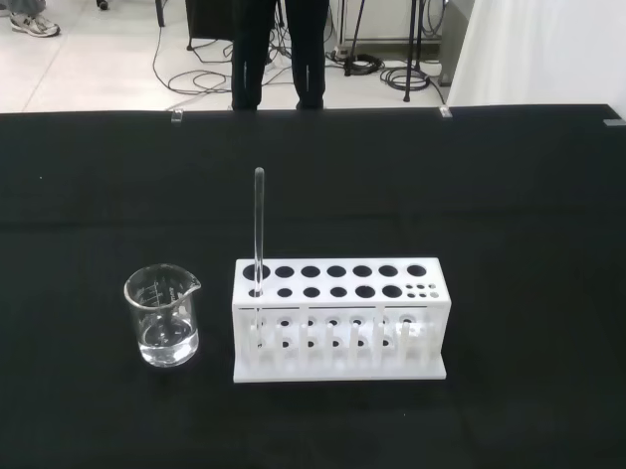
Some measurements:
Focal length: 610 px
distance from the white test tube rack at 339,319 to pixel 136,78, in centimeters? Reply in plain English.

The 3D distance between the white test tube rack at 339,319 and pixel 136,78 comes to 261.0 cm.

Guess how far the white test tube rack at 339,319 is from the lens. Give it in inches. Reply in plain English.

From the lens, the white test tube rack at 339,319 is about 25.7 in away.

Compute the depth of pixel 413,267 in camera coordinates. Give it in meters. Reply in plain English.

The distance between the lens and pixel 413,267 is 0.674 m.

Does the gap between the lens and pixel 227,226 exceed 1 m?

no

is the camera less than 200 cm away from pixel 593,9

yes

